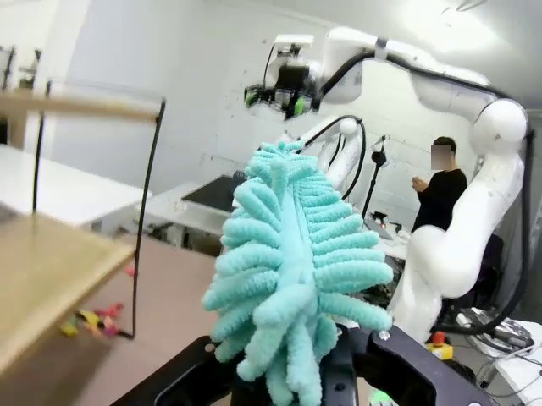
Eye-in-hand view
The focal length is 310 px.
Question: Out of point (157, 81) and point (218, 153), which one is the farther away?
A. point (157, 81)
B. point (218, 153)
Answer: B

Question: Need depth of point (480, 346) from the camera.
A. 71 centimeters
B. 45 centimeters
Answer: A

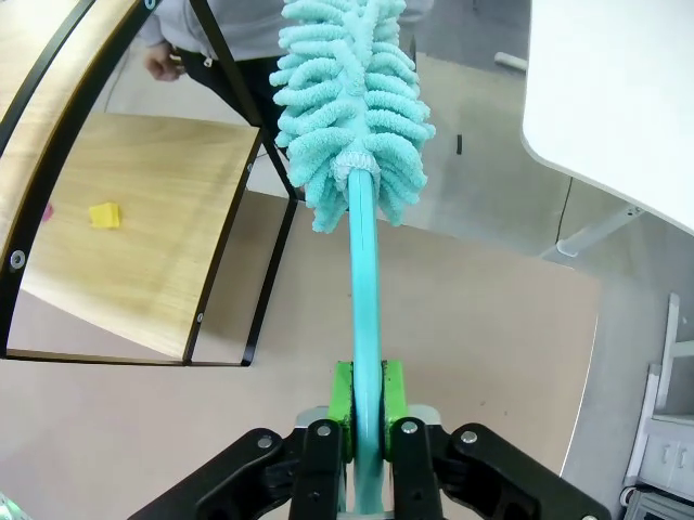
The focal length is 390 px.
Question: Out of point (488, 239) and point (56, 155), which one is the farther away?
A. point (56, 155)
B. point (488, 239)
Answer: B

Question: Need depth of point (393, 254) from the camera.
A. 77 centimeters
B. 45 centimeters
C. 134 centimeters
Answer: B

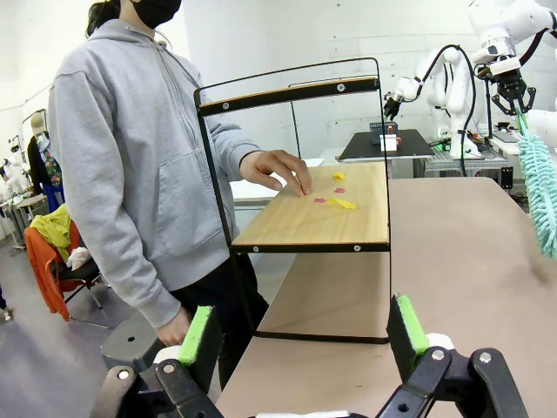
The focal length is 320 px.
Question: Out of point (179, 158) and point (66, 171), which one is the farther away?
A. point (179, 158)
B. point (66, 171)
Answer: A

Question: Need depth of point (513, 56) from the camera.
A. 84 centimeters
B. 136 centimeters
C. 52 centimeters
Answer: C

